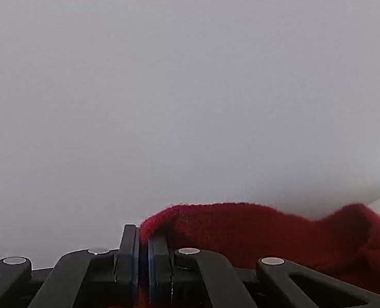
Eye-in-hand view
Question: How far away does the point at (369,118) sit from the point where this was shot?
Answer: 9.5 in

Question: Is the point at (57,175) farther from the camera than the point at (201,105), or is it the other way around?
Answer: The point at (57,175)

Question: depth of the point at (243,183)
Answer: 11.3 in

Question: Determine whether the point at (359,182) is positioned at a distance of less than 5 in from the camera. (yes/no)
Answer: No

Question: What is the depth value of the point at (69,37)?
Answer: 8.5 in

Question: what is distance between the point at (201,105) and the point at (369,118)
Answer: 4.6 in

